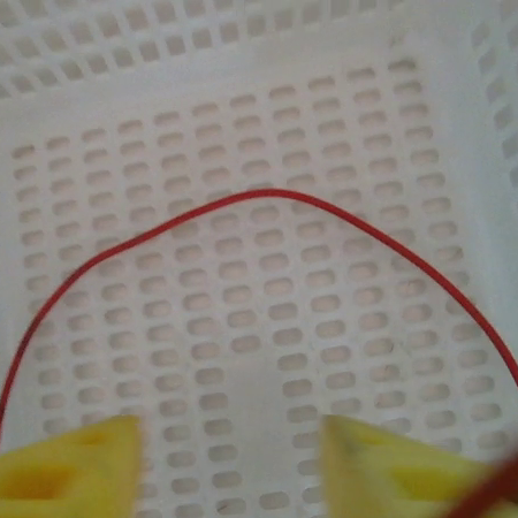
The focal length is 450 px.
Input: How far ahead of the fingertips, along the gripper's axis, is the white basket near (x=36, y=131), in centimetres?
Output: about 12.5 centimetres
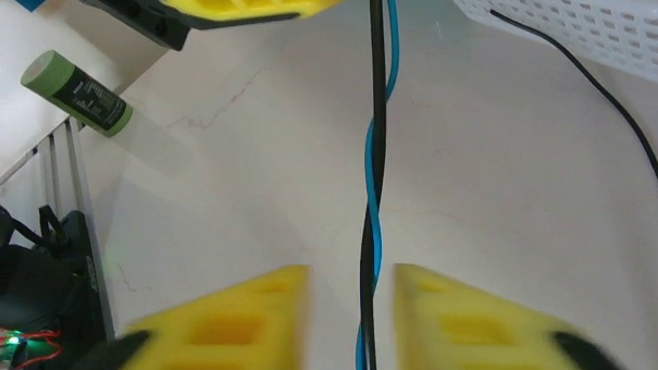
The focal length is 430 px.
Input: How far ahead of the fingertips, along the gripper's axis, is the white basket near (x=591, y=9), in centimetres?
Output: about 13.5 centimetres
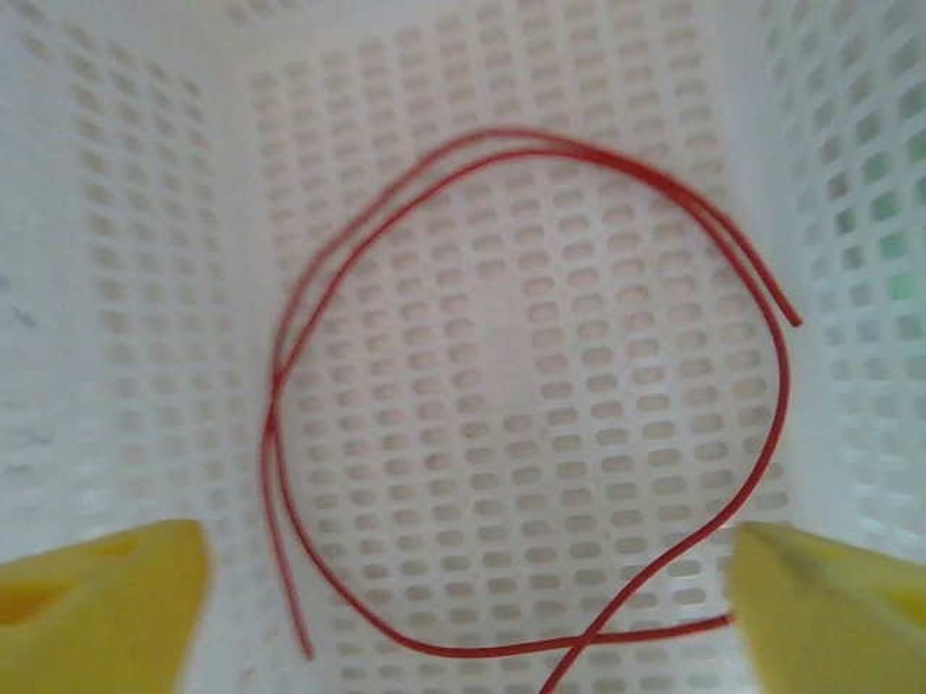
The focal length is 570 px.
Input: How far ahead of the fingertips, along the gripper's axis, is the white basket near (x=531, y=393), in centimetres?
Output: about 10.6 centimetres
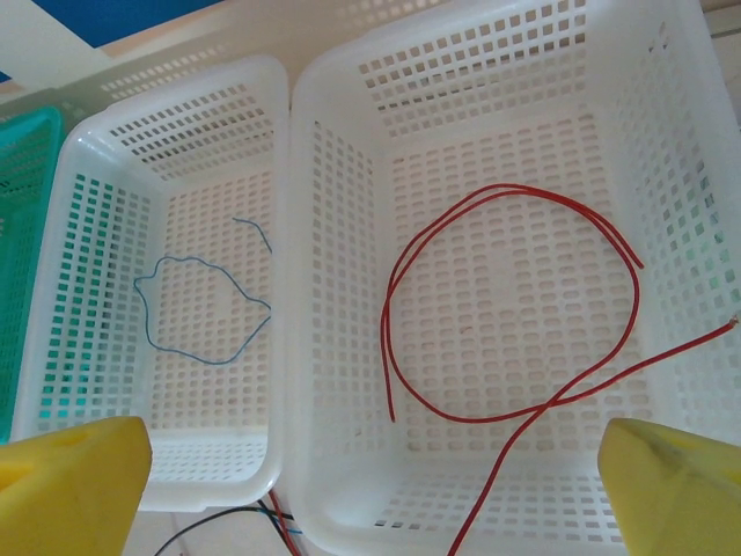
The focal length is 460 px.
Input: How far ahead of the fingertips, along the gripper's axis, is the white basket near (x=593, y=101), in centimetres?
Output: about 31.4 centimetres
